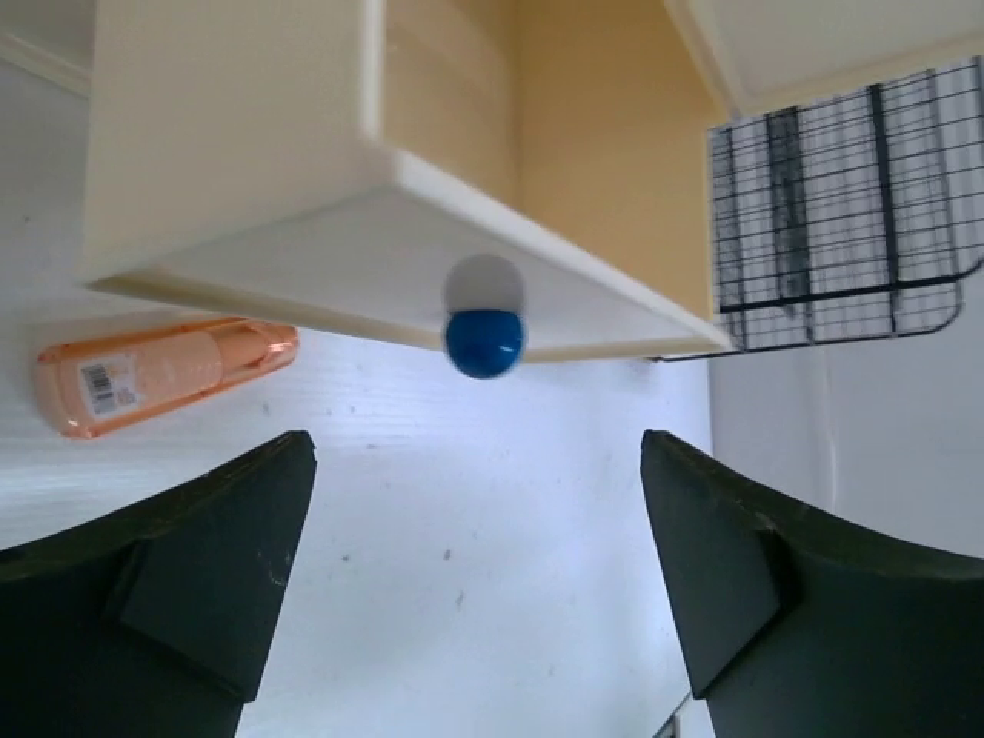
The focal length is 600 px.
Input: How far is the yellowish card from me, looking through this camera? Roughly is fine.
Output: I can't answer that: there isn't a yellowish card in the photo.
